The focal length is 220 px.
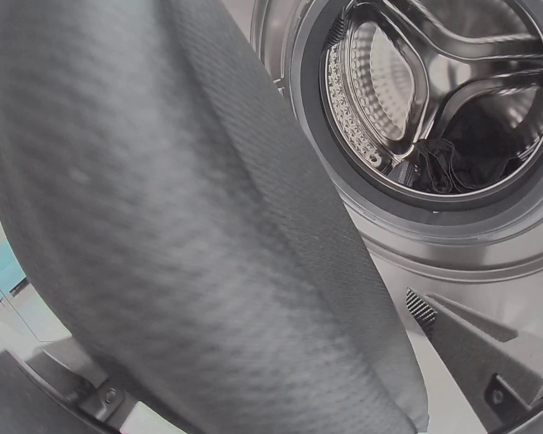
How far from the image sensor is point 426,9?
22.2cm

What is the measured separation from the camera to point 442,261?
23.8 centimetres

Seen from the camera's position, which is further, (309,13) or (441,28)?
(441,28)

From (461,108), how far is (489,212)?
273 millimetres

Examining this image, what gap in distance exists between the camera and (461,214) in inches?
8.48

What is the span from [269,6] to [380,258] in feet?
1.279

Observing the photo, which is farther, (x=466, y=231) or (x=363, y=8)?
(x=363, y=8)

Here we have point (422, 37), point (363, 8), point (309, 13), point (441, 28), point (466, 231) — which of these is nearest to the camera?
point (309, 13)

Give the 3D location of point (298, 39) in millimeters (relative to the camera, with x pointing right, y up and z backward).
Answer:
(27, 202, -197)

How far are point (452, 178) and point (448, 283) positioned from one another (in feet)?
0.509

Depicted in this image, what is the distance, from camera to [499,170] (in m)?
0.195

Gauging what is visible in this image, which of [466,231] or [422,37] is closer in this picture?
[466,231]

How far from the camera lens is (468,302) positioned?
233 millimetres

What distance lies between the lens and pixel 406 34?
281mm

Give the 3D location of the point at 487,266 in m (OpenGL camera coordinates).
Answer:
(0.256, -0.073, -0.189)

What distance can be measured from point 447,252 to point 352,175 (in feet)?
0.575

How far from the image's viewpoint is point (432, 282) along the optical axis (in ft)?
0.868

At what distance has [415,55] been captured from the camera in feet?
0.960

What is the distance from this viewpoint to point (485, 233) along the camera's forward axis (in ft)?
0.563

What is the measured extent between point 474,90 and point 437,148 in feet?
0.523

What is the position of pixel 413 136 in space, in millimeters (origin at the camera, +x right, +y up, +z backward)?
(331, 181, -420)

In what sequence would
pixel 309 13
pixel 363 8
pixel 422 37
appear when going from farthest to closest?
pixel 363 8, pixel 422 37, pixel 309 13

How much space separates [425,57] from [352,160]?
0.267 m
